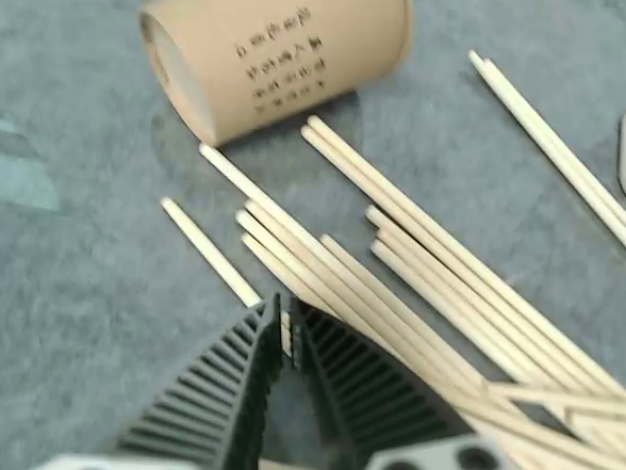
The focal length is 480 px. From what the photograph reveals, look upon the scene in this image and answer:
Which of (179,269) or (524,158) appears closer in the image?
(179,269)

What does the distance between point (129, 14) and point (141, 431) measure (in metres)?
0.205

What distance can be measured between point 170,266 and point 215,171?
4.6cm

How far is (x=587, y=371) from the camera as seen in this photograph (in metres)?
0.192

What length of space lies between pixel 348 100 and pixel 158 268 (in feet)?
0.395

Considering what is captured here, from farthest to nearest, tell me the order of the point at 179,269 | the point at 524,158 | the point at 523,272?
the point at 524,158 > the point at 523,272 > the point at 179,269

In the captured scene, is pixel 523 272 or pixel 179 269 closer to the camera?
pixel 179 269

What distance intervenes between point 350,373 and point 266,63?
120 mm

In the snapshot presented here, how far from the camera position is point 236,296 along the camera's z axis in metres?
0.180

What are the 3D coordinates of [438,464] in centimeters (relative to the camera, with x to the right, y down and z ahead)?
(1.9, 3.4, 7.2)

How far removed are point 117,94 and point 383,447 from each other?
18.5 centimetres

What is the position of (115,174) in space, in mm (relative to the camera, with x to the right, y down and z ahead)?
(-78, -24, 191)

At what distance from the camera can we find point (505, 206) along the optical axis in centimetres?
22.5

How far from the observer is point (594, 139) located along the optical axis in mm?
258

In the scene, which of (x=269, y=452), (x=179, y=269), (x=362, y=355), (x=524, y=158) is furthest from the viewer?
(x=524, y=158)

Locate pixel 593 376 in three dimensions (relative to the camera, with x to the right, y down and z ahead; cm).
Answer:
(11.2, 5.7, 19.2)

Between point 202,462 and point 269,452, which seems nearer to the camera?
point 202,462

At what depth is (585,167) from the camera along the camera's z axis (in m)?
0.237

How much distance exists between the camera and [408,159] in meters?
0.225

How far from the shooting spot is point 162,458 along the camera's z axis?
0.077 meters

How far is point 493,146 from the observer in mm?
240

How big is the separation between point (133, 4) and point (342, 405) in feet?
0.716

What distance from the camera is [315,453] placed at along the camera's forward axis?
16.2 centimetres
